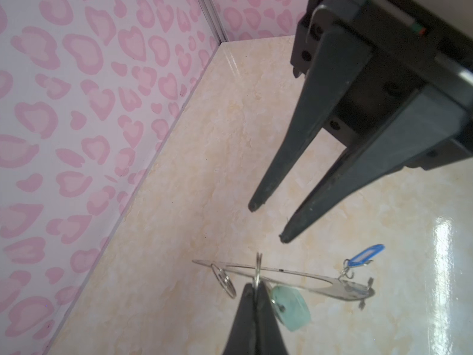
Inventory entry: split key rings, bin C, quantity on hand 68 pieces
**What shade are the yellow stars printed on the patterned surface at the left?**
The printed shapes on that surface are pink hearts, not yellow stars.

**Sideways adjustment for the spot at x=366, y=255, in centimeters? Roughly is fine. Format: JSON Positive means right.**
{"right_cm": 18}

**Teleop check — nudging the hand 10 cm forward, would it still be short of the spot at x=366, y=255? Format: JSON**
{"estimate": true}

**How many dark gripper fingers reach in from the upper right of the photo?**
Two dark gripper fingers reach in from the upper right.

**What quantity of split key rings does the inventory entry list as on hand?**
The entry lists 68 pieces on hand.

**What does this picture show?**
Dark gripper fingers are held above a pale, shiny surface where a thin metal item with small blue and pale green pieces lies, beside a white surface patterned with pink hearts.

